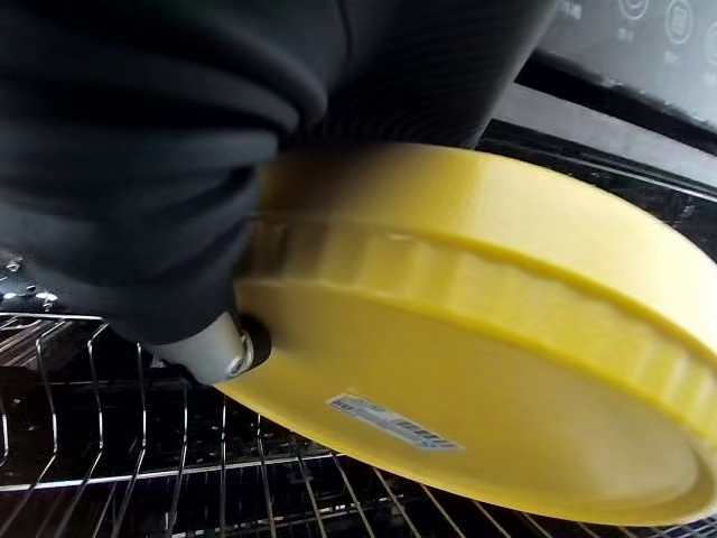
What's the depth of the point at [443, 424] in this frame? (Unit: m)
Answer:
0.145 metres
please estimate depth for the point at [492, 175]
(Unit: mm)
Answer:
71 millimetres
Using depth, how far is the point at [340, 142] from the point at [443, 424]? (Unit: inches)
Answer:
4.6 inches
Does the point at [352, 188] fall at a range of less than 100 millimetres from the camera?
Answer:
Yep
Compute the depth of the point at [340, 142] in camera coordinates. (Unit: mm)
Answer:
82 millimetres
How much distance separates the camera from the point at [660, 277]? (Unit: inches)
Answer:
2.7 inches
